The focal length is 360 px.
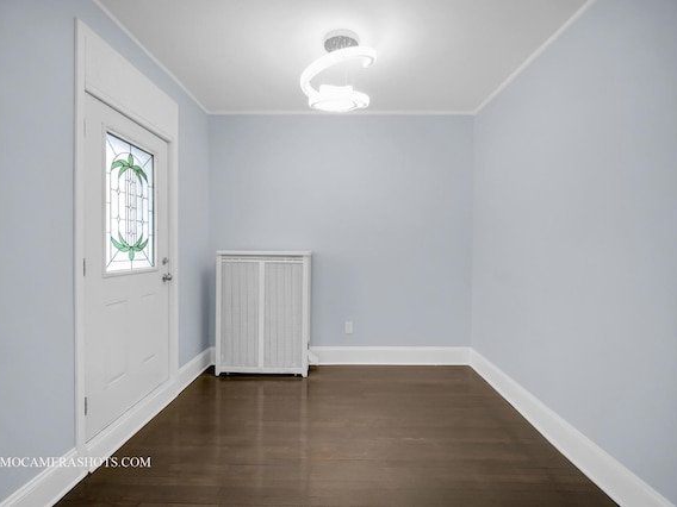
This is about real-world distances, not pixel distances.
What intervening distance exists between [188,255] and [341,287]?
1.49 meters

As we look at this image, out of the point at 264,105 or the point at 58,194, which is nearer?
the point at 58,194

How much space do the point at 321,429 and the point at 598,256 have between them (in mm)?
1928

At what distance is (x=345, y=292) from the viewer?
146 inches

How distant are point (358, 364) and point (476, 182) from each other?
2178 millimetres

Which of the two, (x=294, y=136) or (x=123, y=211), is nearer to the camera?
(x=123, y=211)

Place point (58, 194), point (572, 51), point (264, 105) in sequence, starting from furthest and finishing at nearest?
point (264, 105)
point (572, 51)
point (58, 194)

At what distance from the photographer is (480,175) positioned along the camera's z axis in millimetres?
3537

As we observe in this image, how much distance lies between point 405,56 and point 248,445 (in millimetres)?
2764

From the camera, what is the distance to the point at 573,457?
2.08m

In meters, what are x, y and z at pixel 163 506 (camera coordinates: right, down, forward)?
(-0.81, 1.17, 1.67)

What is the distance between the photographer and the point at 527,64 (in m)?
2.67

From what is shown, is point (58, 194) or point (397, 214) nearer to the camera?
point (58, 194)

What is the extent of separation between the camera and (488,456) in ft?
6.95

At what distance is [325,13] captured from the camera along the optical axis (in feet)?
6.86

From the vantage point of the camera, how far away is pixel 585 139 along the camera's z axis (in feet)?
6.68

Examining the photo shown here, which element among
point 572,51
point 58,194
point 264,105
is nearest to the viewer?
point 58,194

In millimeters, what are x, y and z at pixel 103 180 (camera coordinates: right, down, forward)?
(-1334, -415, 2034)

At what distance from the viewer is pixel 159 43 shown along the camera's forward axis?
7.85ft

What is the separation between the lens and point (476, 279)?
3648mm

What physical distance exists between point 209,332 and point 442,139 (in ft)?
10.1

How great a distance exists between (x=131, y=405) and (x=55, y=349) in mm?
837

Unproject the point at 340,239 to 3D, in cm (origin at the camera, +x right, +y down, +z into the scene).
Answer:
(2, -14, 371)
